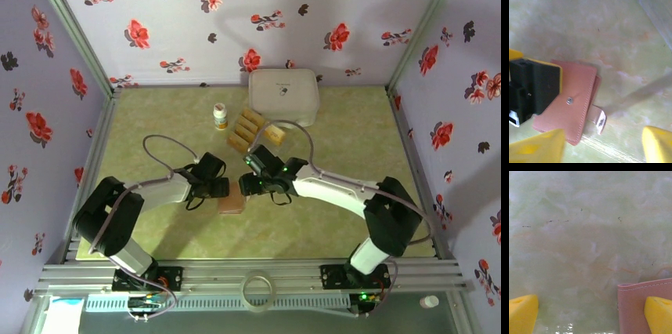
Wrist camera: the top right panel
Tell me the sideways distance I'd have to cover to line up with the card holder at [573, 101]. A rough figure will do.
My estimate is 4 cm to the left.
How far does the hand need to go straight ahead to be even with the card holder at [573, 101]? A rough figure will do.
The card holder at [573, 101] is 9 cm ahead.
